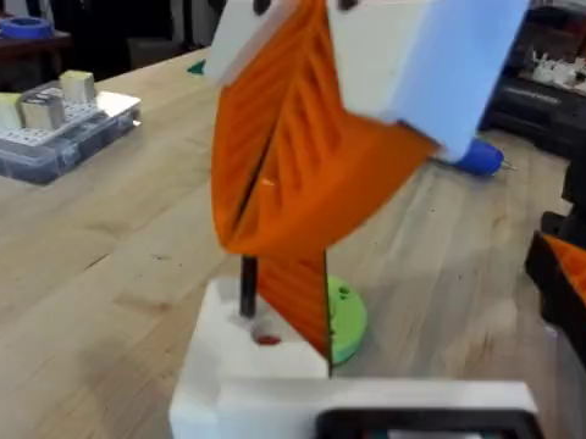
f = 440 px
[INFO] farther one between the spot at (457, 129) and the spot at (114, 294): the spot at (114, 294)
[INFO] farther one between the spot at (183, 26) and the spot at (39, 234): the spot at (183, 26)
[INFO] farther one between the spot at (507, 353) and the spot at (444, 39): the spot at (507, 353)
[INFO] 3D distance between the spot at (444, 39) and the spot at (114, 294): 34.1 centimeters
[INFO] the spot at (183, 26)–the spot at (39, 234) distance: 255.6 centimeters
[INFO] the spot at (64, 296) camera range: 36.8 centimeters
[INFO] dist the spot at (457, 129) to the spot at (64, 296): 34.8 centimeters
